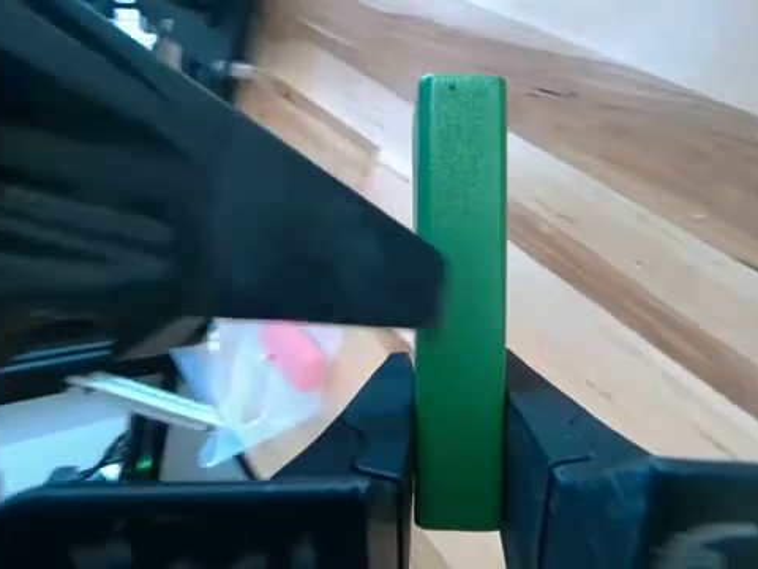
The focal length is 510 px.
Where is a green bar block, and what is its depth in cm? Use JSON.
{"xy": [463, 100], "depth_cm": 8.3}
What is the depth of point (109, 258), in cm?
7.0
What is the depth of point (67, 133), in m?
0.067
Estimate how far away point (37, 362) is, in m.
0.458
